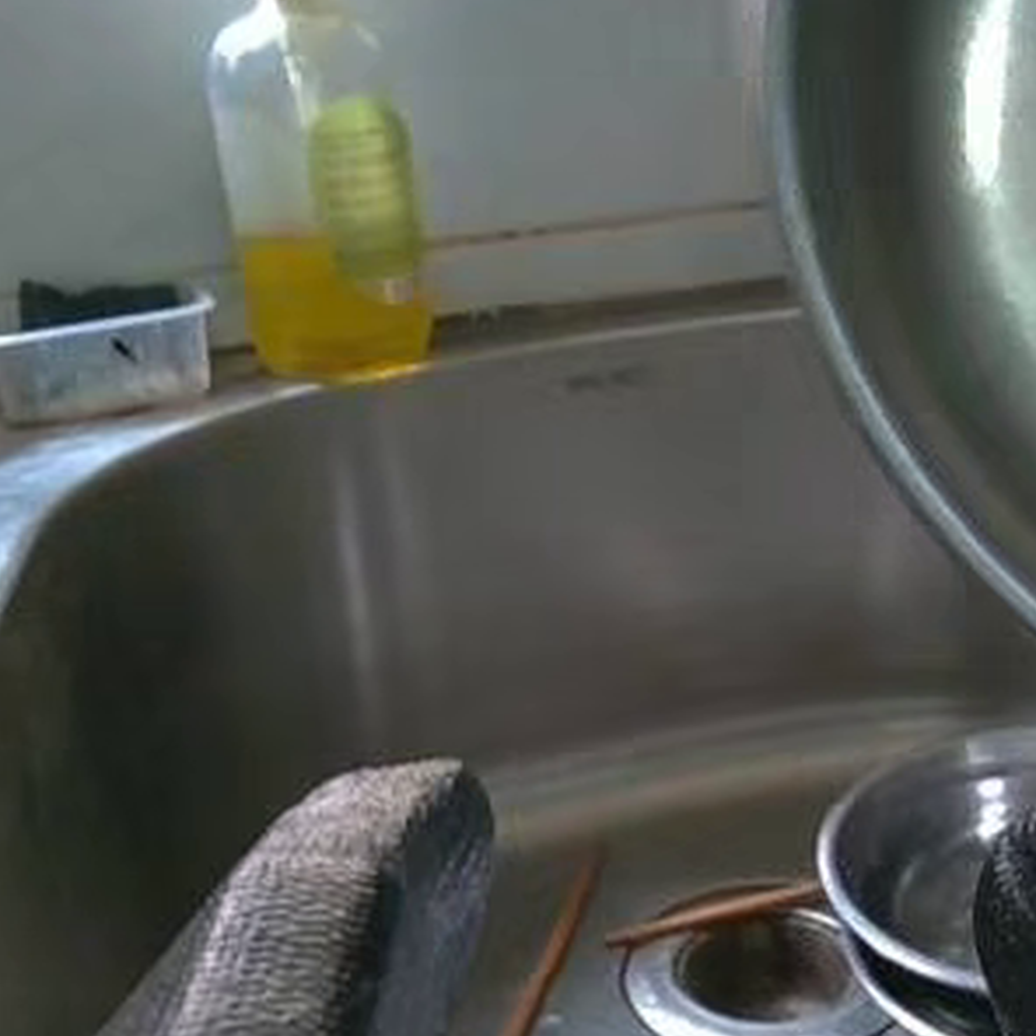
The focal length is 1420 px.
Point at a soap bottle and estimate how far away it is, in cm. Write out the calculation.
Pixel: (316, 148)
Opposite edges: (223, 162), (402, 129)
Size in the image = sqrt((402 - 223)^2 + (162 - 129)^2) = 182 px
Actual size: about 6.8 cm
Distance from the camera = focal length * actual size / size in the image = 1420 * 6.8 / 182 = 53.1 cm
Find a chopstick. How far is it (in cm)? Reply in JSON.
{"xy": [526, 1016], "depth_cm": 51.2}
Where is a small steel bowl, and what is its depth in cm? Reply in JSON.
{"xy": [904, 841], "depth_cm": 54.3}
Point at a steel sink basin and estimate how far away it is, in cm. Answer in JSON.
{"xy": [610, 568], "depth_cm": 60.3}
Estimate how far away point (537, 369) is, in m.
0.572
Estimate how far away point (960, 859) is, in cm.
54.1
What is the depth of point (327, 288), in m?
0.532
